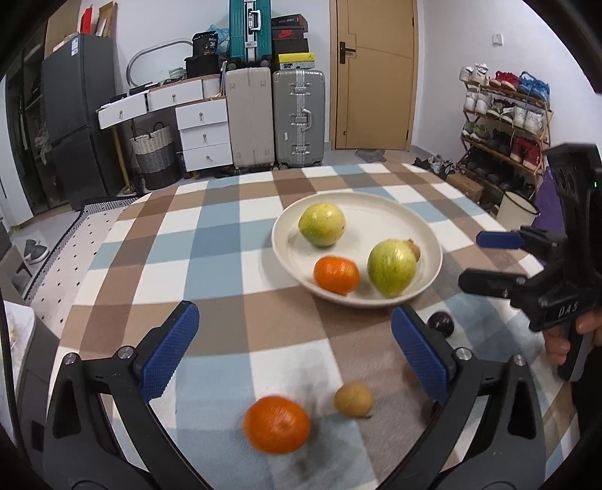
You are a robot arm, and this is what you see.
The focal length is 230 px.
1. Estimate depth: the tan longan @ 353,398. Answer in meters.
Approximately 0.151 m
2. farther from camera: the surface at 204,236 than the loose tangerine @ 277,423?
Yep
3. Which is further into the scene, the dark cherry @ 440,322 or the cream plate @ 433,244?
The cream plate
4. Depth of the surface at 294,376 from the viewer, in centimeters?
Approximately 19.7 cm
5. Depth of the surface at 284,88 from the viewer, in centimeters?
Approximately 151.4 cm
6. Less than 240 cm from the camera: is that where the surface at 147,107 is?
Yep
